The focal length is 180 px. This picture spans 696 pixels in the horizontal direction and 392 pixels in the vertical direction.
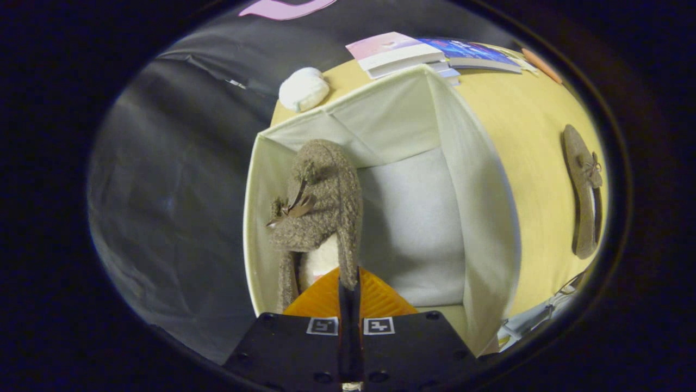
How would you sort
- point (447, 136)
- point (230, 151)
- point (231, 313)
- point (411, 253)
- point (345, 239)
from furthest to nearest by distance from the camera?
point (230, 151) → point (231, 313) → point (411, 253) → point (447, 136) → point (345, 239)

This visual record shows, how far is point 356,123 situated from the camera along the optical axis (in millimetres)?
155

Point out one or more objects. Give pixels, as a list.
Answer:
- storage box [489, 228]
- yellow table [538, 164]

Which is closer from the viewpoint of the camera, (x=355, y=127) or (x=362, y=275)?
(x=362, y=275)

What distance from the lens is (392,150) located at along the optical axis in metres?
0.21

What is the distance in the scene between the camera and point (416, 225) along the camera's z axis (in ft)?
0.75

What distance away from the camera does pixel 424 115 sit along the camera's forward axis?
0.14 m

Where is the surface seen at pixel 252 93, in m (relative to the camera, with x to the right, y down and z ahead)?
(-0.440, -0.555, 0.546)

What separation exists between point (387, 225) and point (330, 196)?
141mm

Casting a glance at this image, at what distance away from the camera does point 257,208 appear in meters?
0.15

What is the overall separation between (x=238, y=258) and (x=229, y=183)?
10.72 inches

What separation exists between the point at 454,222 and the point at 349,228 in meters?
0.15

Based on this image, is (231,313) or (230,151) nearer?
(231,313)

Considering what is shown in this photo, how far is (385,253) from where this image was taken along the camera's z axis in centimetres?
25.0

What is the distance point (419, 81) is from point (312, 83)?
1.134 feet

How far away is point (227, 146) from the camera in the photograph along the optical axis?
1.532ft

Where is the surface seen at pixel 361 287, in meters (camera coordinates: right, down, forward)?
(0.006, 0.064, 0.106)

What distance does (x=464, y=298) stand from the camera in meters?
0.17
